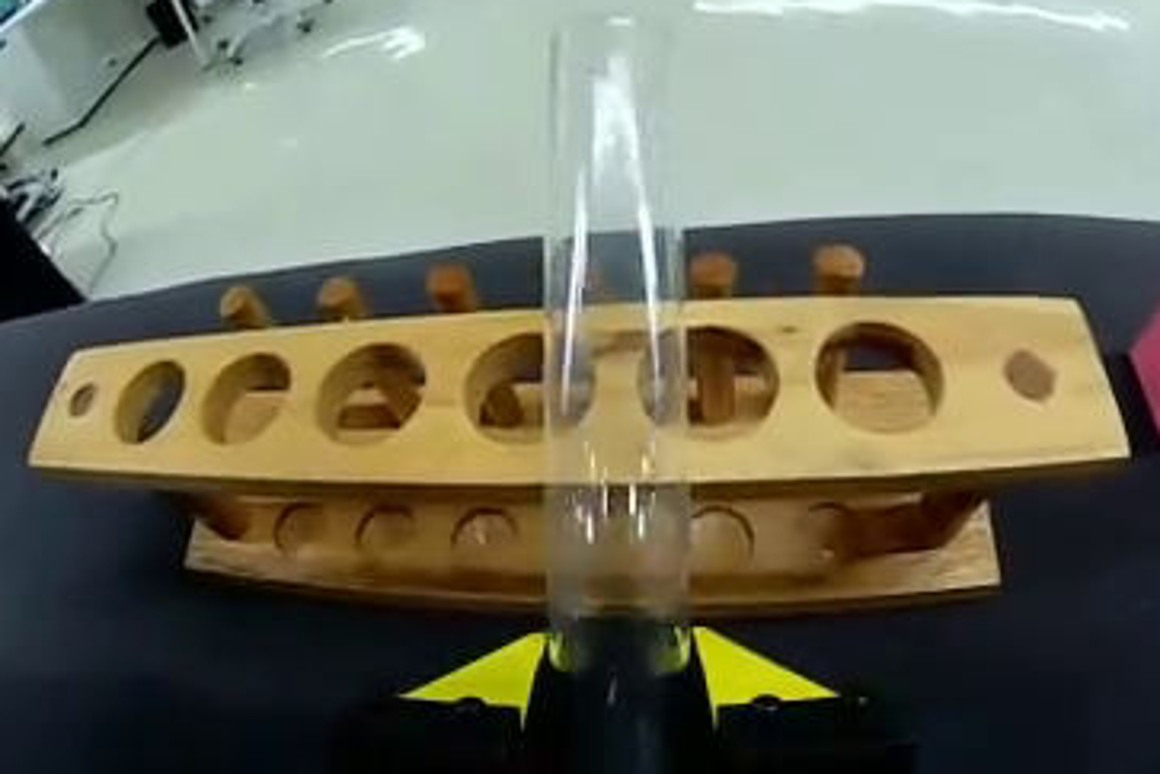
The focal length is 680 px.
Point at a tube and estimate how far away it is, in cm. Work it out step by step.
Location: (611, 238)
Opposite edges: (547, 557), (685, 555)
Apparent size = √((685 - 547)² + (557 - 555)²) = 138 px
True size ≈ 2.0 cm
Distance from the camera = focal length × true size / apparent size = 680 × 2.0 / 138 = 9.9 cm
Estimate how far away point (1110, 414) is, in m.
0.098
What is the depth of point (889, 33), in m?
1.849
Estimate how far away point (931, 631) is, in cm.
15.8
